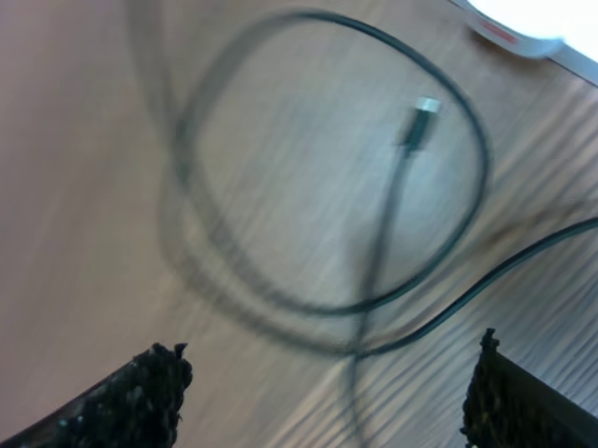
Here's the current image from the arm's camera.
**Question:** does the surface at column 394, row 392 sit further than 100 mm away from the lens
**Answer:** yes

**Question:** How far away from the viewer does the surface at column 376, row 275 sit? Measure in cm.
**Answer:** approx. 23.3 cm

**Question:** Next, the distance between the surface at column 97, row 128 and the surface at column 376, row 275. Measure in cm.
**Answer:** approx. 22.3 cm

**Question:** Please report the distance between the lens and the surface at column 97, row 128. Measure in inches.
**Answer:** approx. 11.8 in

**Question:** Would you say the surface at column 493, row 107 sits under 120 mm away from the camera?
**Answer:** no

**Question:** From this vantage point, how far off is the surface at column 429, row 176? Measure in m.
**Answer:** approx. 0.219 m

